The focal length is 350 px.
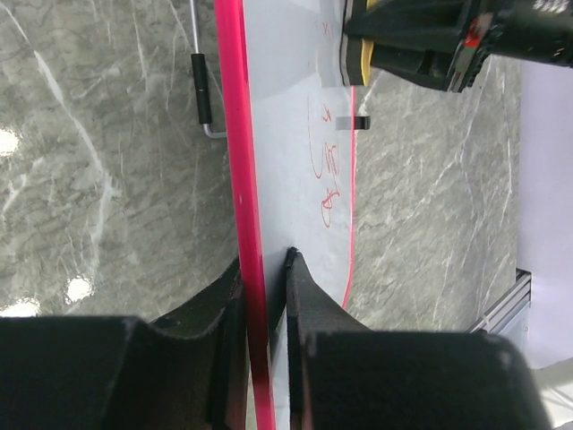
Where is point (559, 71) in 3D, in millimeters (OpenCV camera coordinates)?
(442, -236, 560)

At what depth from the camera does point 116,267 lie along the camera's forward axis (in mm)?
270

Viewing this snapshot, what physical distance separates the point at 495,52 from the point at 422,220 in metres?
0.266

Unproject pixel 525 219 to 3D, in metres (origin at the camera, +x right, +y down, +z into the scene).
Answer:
(0.485, 0.005, 0.698)

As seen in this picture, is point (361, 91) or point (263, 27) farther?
point (361, 91)

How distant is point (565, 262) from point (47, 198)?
841 mm

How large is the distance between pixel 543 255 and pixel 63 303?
82.0 centimetres

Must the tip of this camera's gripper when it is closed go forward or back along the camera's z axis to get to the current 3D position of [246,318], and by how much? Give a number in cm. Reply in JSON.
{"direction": "back", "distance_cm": 4.5}

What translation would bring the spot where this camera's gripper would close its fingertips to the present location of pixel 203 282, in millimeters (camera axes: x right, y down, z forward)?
(-67, 41, 165)

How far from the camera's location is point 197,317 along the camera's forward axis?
79 mm

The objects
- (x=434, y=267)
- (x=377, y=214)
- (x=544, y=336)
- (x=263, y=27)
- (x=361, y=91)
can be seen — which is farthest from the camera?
(x=544, y=336)

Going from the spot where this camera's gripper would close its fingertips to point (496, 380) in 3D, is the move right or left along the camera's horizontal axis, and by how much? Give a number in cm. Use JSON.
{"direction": "right", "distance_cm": 2.5}

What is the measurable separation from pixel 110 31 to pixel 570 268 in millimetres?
832

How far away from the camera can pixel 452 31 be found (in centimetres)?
22.1

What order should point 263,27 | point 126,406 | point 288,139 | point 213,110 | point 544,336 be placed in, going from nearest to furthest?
point 126,406
point 263,27
point 288,139
point 213,110
point 544,336

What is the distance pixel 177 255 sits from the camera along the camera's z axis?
0.971ft

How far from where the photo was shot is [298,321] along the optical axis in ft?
0.255

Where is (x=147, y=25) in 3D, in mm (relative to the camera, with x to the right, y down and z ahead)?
(-99, -137, 249)

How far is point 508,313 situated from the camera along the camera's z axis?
2.353 ft

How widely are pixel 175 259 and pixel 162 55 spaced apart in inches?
6.28

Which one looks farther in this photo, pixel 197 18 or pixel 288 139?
pixel 197 18

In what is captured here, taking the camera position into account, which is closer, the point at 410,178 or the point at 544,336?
the point at 410,178

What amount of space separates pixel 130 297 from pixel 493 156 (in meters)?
0.563

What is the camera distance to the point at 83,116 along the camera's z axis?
238mm

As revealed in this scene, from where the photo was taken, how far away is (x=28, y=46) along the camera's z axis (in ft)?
0.704

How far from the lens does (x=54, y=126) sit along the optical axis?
0.755ft

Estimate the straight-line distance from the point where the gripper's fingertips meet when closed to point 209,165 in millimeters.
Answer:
169
